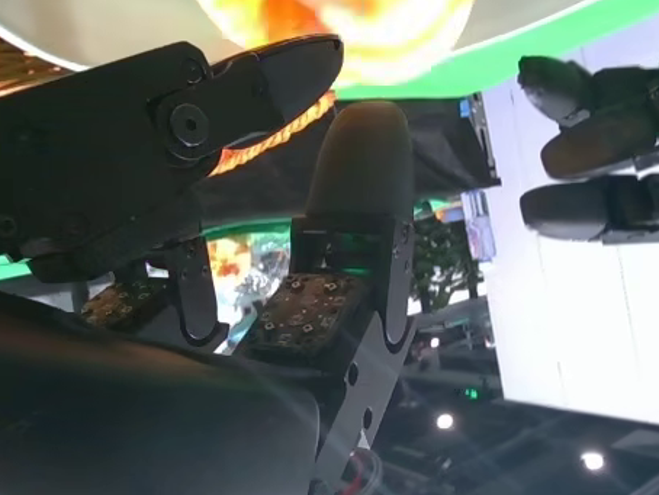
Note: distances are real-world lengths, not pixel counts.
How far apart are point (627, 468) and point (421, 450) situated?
1888mm

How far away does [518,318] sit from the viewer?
9.660 feet

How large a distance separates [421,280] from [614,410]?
2916 millimetres

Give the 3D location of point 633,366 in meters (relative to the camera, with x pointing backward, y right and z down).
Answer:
(-2.369, 1.275, 0.500)

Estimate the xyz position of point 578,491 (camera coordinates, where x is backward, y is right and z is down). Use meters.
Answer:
(-4.416, 1.949, 1.914)

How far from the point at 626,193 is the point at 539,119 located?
2692mm

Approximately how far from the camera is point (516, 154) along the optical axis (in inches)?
112.17

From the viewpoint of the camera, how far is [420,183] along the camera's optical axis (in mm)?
1156

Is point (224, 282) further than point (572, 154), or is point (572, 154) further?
point (224, 282)

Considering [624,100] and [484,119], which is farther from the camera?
[484,119]

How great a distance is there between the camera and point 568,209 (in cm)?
21.7

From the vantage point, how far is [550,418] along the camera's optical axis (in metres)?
5.589

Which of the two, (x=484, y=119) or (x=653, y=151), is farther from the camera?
(x=484, y=119)

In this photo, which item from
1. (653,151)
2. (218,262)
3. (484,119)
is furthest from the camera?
(484,119)

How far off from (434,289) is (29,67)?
5315mm

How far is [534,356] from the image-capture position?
2.866 metres

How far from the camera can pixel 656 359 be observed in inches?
89.47

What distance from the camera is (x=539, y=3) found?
0.673ft

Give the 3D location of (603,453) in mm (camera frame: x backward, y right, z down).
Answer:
(-4894, 2373, 1792)

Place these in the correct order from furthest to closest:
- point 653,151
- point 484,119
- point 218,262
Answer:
point 484,119 → point 218,262 → point 653,151

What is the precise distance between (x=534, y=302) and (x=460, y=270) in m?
2.573

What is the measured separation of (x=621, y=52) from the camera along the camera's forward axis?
2393 mm

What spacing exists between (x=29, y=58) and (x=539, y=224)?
21.3 cm
